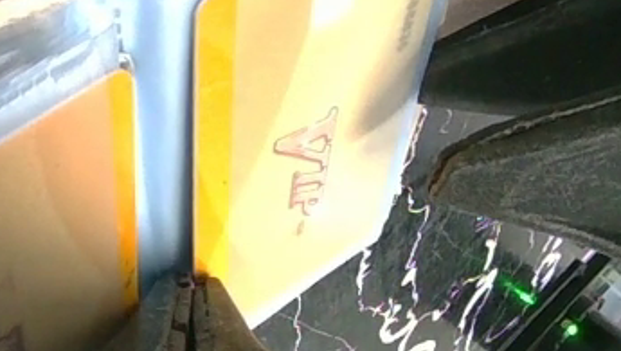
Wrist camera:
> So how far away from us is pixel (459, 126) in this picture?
about 0.219 metres
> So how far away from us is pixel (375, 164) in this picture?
about 0.168 metres
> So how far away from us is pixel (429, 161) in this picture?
about 0.216 metres
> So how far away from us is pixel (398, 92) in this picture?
about 0.158 metres
